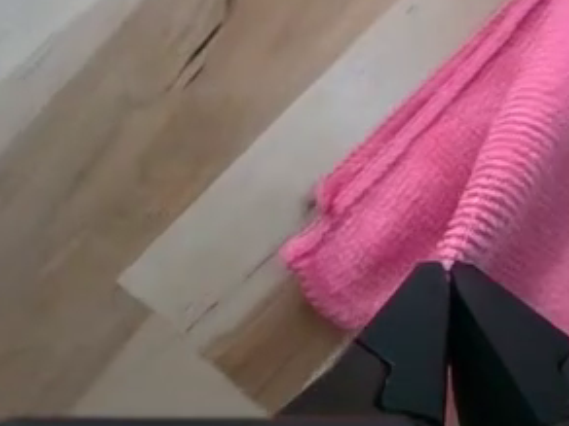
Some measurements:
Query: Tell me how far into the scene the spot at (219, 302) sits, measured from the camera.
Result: Looks like 13.9 centimeters.
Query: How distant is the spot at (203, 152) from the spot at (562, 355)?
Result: 9.3 centimeters or so.
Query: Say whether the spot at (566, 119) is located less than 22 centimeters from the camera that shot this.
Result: Yes.
